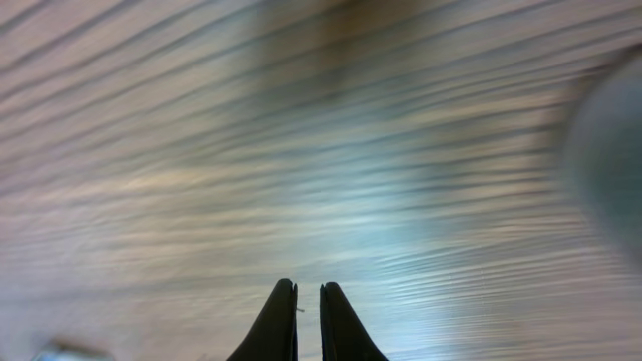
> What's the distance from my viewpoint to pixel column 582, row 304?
16.8cm.
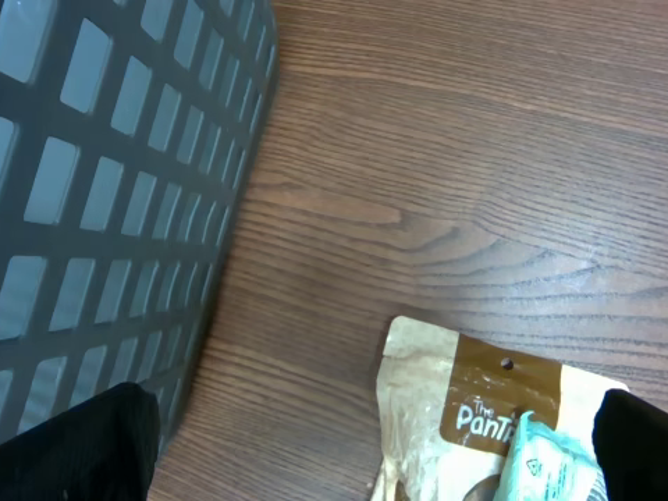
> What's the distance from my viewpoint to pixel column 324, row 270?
31.4cm.
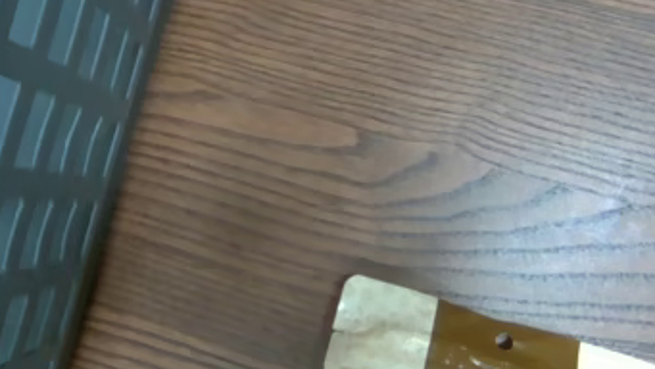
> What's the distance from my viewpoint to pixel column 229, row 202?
31.4cm.
